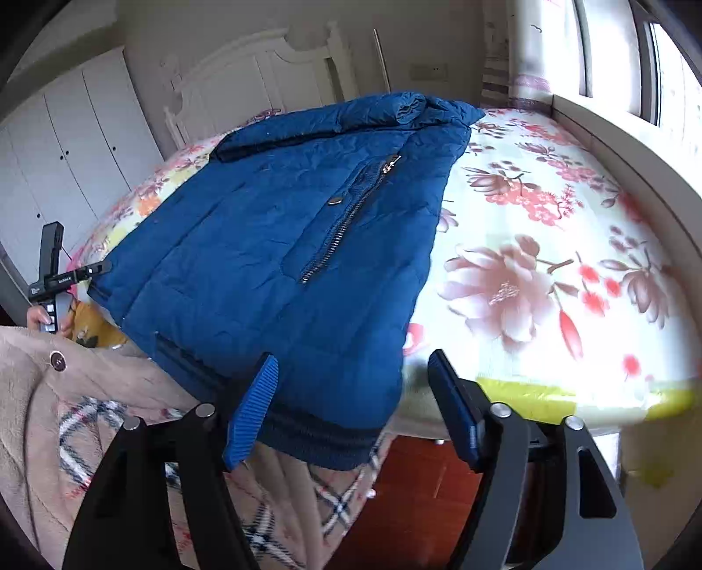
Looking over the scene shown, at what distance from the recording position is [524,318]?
131mm

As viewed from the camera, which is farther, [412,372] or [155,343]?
[155,343]

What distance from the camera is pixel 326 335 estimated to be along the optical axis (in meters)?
0.139

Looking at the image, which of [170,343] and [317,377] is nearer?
[317,377]

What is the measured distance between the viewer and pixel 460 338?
13.5 cm

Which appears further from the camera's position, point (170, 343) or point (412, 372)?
point (170, 343)

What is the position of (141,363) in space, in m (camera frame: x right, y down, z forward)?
(-0.180, 0.059, 0.173)

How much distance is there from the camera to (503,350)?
12.3 centimetres

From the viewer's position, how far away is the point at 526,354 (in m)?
0.117

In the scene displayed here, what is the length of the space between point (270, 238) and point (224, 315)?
3.11 inches

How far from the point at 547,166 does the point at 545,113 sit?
37.0cm

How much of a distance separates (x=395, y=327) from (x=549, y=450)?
95 millimetres

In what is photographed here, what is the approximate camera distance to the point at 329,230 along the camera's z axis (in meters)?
0.204

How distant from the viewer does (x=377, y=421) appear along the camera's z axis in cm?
11.2

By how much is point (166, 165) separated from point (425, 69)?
117.2 centimetres

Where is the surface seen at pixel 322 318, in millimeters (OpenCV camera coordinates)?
(-17, 13, 147)

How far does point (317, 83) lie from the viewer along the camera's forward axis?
110.8 cm
